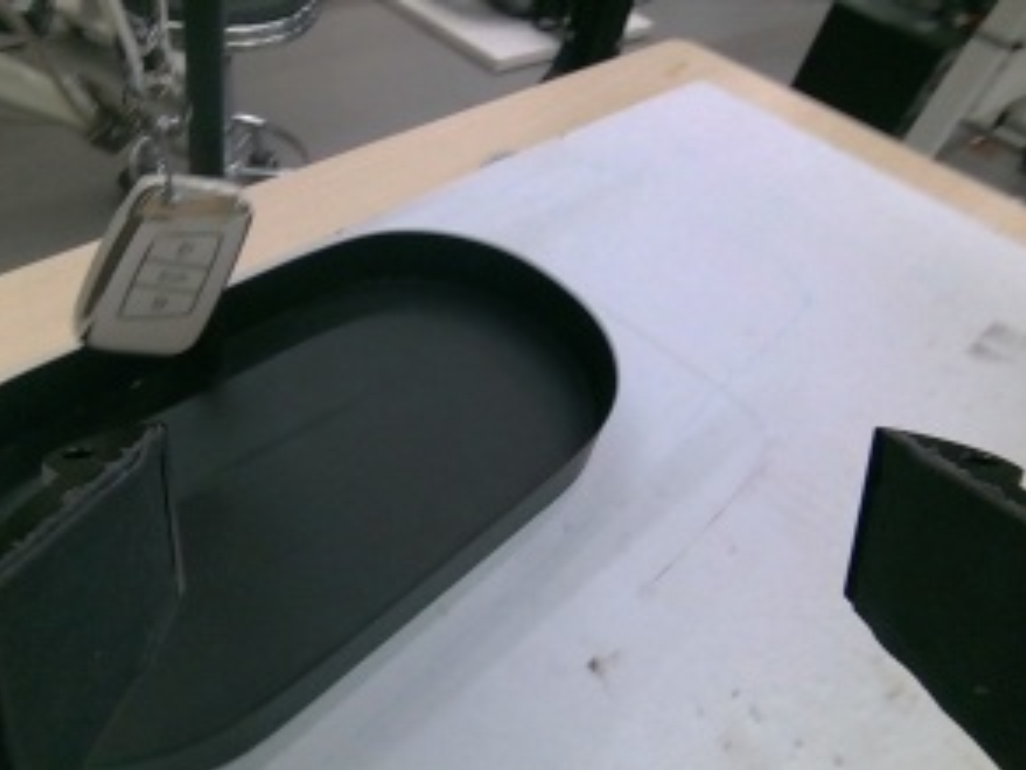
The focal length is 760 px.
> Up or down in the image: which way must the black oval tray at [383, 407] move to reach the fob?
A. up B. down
A. up
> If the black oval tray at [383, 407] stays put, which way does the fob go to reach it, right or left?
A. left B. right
B. right
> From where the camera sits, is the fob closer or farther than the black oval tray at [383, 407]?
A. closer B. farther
A. closer
